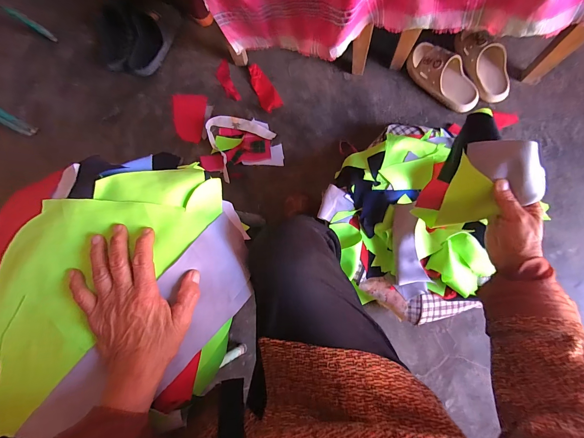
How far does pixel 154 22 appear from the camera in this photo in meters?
0.858

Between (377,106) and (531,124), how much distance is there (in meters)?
0.394

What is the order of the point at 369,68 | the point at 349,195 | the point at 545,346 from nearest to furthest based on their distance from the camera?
1. the point at 545,346
2. the point at 349,195
3. the point at 369,68

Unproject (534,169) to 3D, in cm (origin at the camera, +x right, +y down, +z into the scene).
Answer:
(30.7, -6.3, 36.3)

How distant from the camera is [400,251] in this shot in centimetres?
64.2

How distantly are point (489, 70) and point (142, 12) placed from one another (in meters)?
0.987

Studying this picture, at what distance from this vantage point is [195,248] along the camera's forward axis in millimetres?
336

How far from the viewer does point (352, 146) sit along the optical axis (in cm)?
80.0

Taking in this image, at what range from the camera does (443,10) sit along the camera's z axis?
488mm

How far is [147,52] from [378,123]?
2.382 ft

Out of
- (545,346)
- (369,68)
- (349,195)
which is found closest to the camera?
(545,346)

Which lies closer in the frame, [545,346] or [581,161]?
[545,346]

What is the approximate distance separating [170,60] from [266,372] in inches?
36.41

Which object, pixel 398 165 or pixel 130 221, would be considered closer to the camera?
pixel 130 221

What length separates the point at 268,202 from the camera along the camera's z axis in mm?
791

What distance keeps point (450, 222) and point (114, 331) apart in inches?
17.87

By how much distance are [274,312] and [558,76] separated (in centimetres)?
96.8

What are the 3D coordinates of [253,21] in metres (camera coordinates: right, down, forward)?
(-0.090, -0.461, 0.669)

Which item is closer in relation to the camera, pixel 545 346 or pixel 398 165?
pixel 545 346

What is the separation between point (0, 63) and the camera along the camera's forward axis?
891 millimetres

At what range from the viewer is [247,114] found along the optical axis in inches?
32.72

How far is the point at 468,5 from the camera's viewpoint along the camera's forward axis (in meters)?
0.462

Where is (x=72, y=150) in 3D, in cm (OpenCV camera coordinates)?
(-63.4, -19.8, 82.7)
